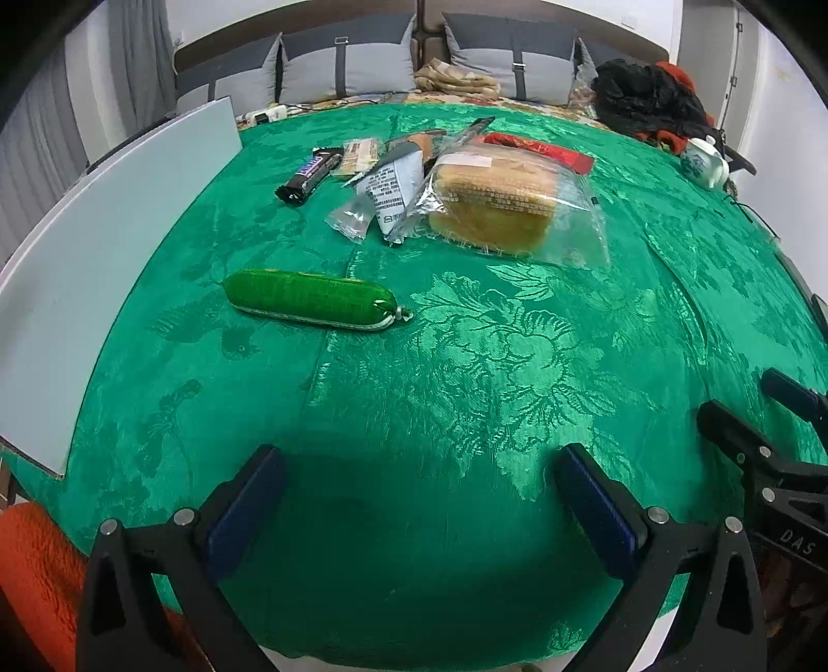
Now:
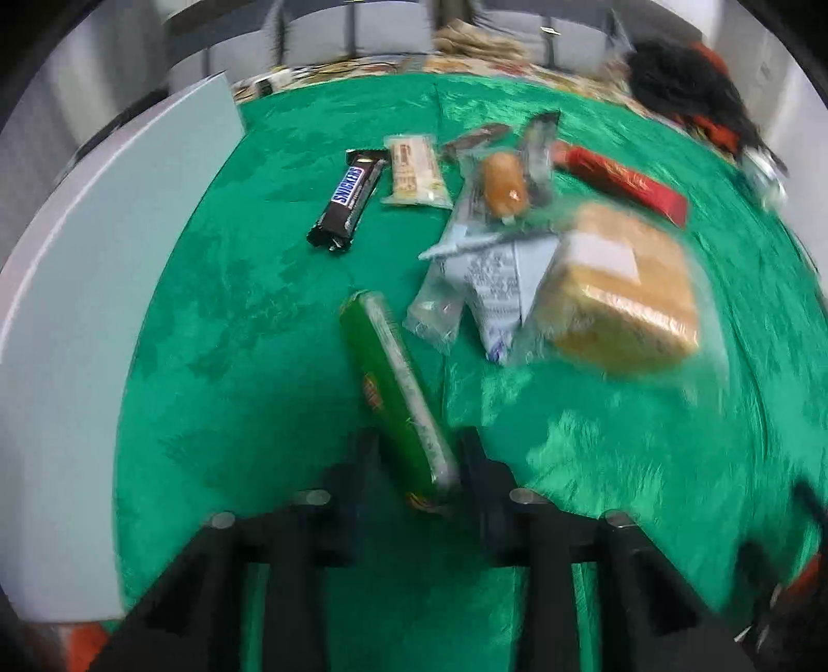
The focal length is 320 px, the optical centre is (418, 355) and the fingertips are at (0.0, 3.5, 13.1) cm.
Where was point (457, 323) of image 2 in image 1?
[367, 225]
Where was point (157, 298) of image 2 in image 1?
[164, 243]
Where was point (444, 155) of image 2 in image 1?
[385, 148]
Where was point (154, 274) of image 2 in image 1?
[164, 231]
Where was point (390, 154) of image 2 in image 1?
[344, 150]
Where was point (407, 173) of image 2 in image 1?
[352, 157]
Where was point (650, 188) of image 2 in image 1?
[554, 151]
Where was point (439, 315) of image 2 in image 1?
[353, 219]
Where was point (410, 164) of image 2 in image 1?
[356, 153]
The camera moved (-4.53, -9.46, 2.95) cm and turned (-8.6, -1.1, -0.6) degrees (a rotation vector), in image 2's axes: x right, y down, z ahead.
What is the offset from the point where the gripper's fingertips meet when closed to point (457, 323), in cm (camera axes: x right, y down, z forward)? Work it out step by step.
Same point in image 1: (367, 225)
Lens distortion: too large to triangulate
Depth by eye: about 14.3 cm
Right of the camera = (x - centre x) * depth / focal length = (457 - 418) * 14.3 / 320 = 1.7 cm
Down from the camera = (y - centre y) * depth / focal length = (323 - 355) * 14.3 / 320 = -1.4 cm
Offset = (right, down, depth) - fingertips = (1.7, -1.4, 14.3) - (0.0, 3.5, 13.1) = (1.7, -4.9, 1.2) cm
Between the fingers? no
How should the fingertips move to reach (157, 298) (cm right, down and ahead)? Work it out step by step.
Same point in image 1: (164, 243)
Lens distortion: too large to triangulate
Depth by eye: about 16.9 cm
Right of the camera: about -18.7 cm
Down from the camera: about -4.1 cm
Offset = (right, down, depth) - fingertips = (-18.7, -4.1, 16.9) - (0.0, 3.5, 13.1) = (-18.7, -7.6, 3.8) cm
Between the fingers? no
